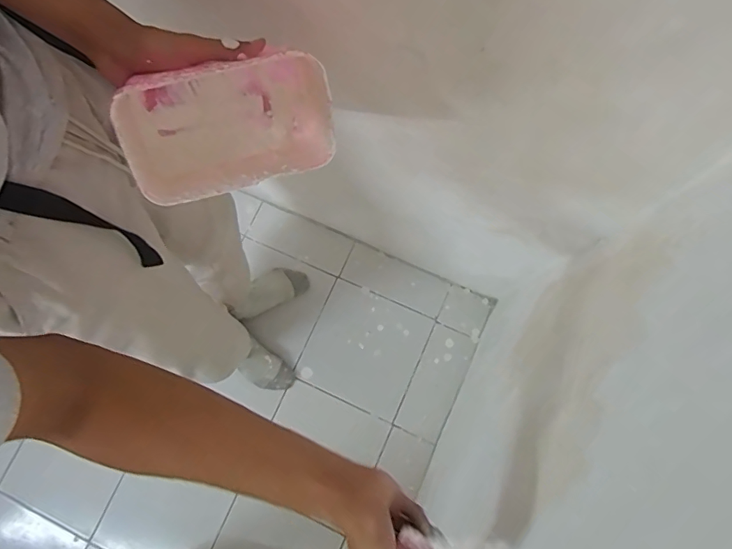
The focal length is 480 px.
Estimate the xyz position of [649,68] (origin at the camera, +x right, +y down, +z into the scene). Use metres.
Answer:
(0.217, -0.158, 0.369)

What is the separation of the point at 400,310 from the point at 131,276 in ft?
2.78

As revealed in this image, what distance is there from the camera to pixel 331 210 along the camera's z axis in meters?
1.21

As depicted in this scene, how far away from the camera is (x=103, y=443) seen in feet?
1.21

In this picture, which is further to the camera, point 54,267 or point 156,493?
point 156,493

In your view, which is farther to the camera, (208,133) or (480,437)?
(480,437)

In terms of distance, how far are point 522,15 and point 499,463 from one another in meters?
1.06

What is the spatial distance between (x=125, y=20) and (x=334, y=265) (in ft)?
3.19

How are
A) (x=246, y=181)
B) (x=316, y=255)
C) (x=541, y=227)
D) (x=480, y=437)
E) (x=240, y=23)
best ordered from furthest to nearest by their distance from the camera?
(x=316, y=255) → (x=480, y=437) → (x=541, y=227) → (x=240, y=23) → (x=246, y=181)

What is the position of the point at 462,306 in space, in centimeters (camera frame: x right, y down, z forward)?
(26.2, 8.5, 131.5)

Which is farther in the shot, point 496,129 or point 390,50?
point 496,129

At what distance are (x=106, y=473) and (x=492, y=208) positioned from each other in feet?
4.42

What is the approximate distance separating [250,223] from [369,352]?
1.619 ft

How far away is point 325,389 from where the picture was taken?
1.28m

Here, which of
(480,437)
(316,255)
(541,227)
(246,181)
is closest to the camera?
(246,181)

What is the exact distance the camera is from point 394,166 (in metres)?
0.77

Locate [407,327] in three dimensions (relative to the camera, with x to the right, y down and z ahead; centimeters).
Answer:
(11.4, 14.5, 132.8)

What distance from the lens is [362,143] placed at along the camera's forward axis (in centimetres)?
74.9

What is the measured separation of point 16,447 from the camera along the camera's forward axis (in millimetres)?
1379

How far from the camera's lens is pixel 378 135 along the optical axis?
2.273 ft

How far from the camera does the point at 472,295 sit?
1319mm

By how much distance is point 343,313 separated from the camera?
4.406 feet

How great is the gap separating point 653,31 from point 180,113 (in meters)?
0.41
